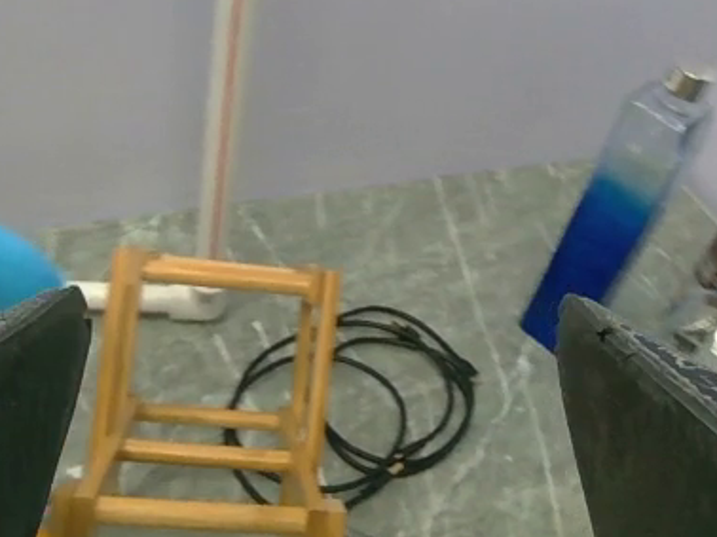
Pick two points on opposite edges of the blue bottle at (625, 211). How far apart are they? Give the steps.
Actual size: about 5.7 cm
Endpoints: (587, 192), (649, 223)
Size in pixels = sqrt((649 - 587)^2 + (223 - 192)^2) = 69 px
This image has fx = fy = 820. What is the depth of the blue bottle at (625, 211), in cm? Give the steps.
Depth = focal length * actual size / size in pixels = 820 * 5.7 / 69 = 67.7 cm
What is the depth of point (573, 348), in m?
0.138
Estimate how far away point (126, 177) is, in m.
0.803
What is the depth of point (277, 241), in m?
0.842
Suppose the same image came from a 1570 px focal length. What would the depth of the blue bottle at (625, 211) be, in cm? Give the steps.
Depth = focal length * actual size / size in pixels = 1570 * 5.7 / 69 = 129.7 cm
